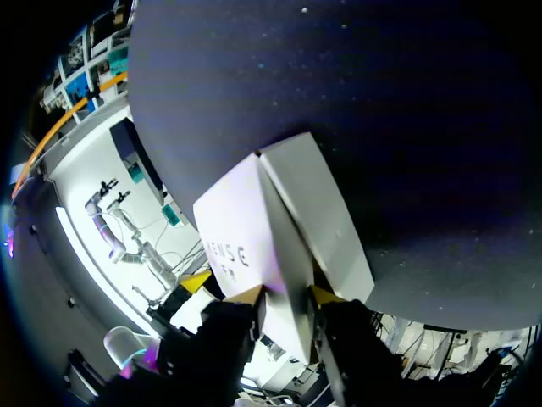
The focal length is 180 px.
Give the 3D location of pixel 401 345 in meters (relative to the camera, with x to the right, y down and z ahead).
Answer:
(1.575, 1.700, 1.480)

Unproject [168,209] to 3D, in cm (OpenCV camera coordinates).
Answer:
(-175.3, -12.5, 232.1)

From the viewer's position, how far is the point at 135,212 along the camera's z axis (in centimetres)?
218.3

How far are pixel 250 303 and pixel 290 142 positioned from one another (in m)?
0.085

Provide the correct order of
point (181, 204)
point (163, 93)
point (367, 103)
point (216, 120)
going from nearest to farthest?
point (367, 103) → point (216, 120) → point (163, 93) → point (181, 204)

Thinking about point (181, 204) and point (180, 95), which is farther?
point (181, 204)

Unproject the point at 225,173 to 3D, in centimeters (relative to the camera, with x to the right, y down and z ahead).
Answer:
(-6.6, -5.0, 19.2)

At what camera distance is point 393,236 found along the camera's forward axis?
9.9 centimetres

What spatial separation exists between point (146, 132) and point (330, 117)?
1.802 feet

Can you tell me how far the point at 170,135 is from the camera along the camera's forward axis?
0.797 feet

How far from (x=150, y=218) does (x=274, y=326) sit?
10.319 feet

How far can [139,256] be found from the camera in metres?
1.087

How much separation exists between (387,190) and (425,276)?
7.8cm

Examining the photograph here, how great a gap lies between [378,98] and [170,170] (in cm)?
46.7

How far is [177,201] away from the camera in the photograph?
1.933ft

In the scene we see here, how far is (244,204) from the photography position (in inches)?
4.00

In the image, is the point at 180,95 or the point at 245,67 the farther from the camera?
the point at 180,95

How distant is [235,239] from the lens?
0.127 meters

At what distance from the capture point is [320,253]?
3.84 inches

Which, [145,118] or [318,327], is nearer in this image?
[318,327]

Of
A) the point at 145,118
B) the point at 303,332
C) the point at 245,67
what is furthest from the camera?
the point at 145,118

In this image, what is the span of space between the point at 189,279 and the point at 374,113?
23.6 cm

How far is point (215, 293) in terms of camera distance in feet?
5.536
